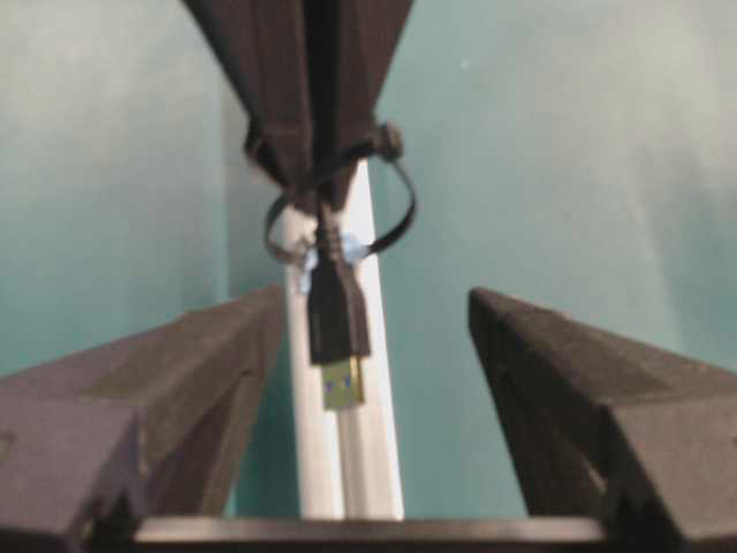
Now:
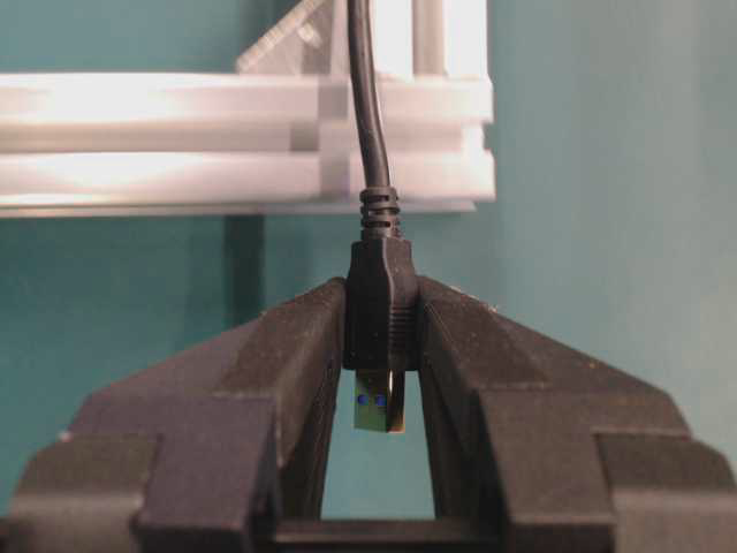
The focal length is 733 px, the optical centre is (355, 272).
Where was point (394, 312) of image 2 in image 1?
moved
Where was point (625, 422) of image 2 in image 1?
on the gripper
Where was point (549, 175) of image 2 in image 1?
out of view
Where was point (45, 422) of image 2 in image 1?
out of view
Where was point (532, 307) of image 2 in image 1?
out of view
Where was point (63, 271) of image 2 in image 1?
out of view
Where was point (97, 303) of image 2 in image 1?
out of view
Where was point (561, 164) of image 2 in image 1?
out of view
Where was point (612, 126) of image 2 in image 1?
out of view
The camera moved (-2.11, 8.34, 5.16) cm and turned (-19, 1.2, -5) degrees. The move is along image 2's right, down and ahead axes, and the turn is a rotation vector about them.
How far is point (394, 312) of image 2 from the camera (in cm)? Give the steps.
Same point in image 1: it moved, so can't triangulate
Depth by eye ~ 15.0 cm
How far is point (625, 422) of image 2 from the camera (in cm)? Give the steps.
Same point in image 1: it moves with the camera, so can't triangulate
Depth by eye ~ 7.6 cm
